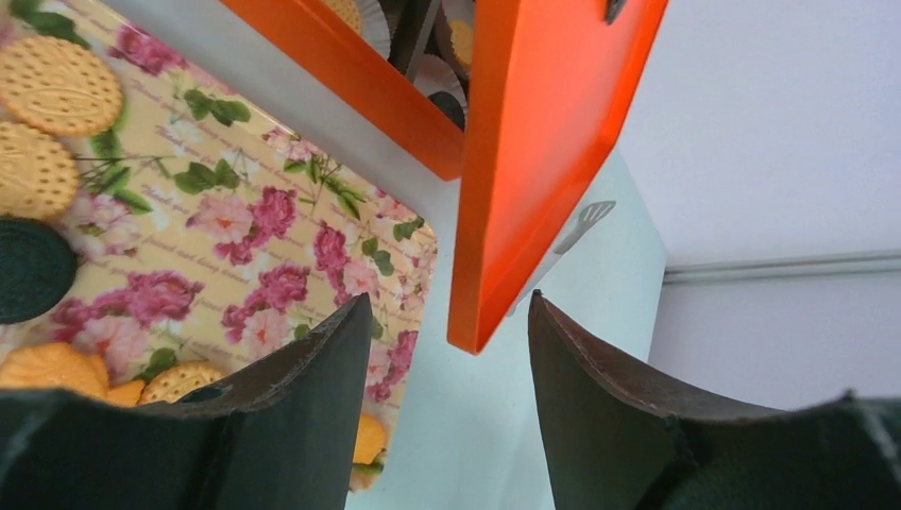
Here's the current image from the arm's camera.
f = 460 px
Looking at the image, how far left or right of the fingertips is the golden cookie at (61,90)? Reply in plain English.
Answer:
Approximately 18.7 centimetres left.
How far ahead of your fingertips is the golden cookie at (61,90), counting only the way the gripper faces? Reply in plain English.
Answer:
Something like 11.7 centimetres.
